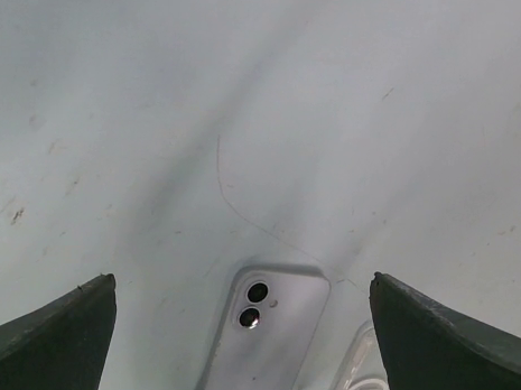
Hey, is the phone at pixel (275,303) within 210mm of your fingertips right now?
yes
